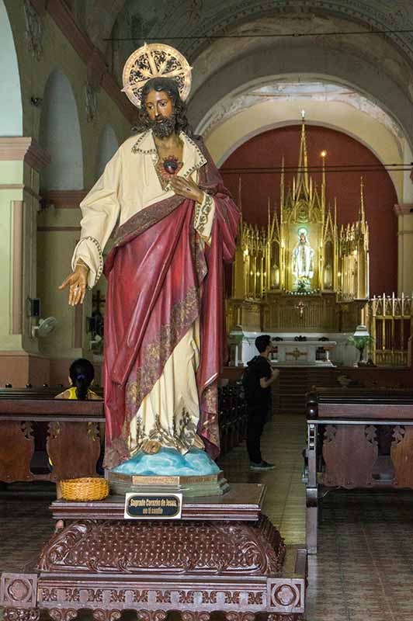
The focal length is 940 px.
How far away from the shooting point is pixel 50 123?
52.3 ft

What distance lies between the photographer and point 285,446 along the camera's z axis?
44.9 ft

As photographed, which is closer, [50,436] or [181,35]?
[50,436]

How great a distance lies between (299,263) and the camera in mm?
26297

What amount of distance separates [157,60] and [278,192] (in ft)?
77.4

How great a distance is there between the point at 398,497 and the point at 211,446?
15.7 ft

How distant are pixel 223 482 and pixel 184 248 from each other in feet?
3.76

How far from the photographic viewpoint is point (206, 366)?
4.59 metres

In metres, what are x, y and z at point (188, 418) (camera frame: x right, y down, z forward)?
(-0.09, 0.52, 4.53)

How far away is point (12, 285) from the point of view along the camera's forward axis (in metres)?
12.4

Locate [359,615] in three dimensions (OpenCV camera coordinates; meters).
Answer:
(0.71, 1.43, 4.42)

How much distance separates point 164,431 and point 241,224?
2160cm

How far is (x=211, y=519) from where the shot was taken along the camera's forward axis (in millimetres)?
4109

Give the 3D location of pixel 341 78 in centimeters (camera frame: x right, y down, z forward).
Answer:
(333, -573, 2338)

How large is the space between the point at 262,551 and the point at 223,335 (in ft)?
3.69

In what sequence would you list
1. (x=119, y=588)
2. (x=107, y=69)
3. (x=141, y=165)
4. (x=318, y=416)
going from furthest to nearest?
(x=107, y=69) → (x=318, y=416) → (x=141, y=165) → (x=119, y=588)

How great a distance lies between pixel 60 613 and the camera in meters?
4.04

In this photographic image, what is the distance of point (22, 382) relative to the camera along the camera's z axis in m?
12.3

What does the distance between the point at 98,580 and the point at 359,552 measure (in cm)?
251

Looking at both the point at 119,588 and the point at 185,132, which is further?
the point at 185,132

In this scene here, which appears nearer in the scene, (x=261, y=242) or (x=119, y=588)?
(x=119, y=588)

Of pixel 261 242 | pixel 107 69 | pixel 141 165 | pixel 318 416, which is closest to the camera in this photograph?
pixel 141 165

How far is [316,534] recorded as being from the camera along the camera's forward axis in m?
6.14
